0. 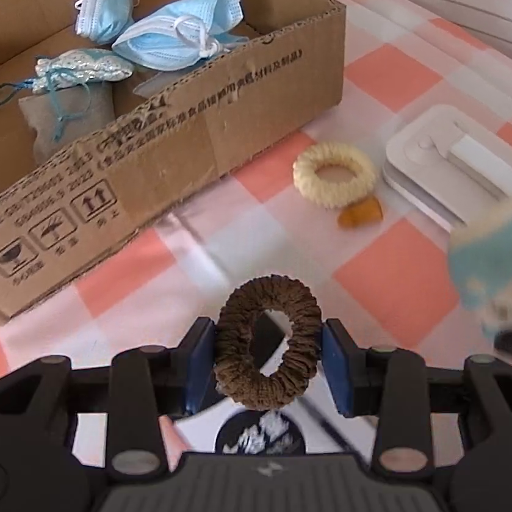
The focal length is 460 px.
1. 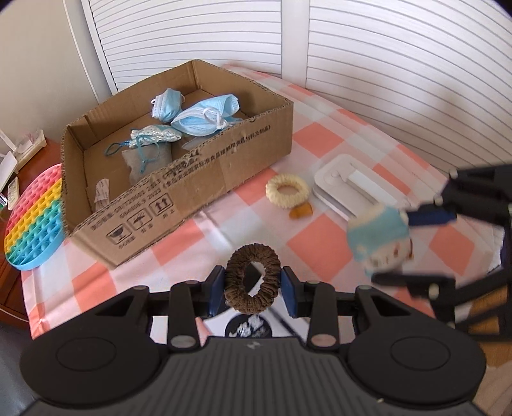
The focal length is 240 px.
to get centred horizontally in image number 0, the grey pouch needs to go right.
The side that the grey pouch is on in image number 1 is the left.
